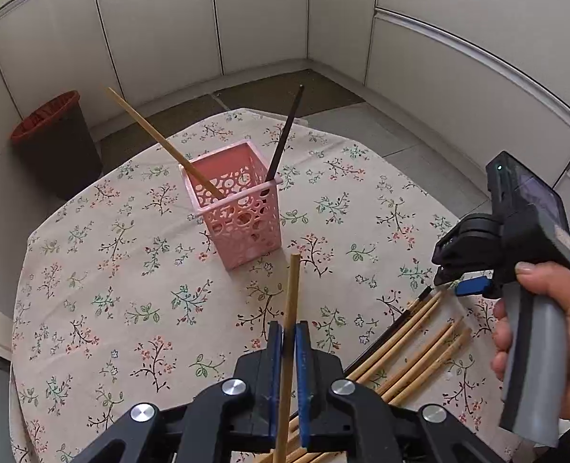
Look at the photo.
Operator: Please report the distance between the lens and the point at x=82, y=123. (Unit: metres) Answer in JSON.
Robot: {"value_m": 0.716}
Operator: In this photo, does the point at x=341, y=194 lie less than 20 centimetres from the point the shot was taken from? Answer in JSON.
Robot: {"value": false}
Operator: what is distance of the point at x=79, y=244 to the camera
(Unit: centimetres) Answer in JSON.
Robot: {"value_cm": 33.7}
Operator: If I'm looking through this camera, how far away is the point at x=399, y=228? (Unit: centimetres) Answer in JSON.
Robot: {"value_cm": 34.1}
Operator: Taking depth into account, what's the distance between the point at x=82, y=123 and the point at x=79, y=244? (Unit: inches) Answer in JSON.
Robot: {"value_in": 24.9}
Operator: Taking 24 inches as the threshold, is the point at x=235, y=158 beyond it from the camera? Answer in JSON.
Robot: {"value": false}
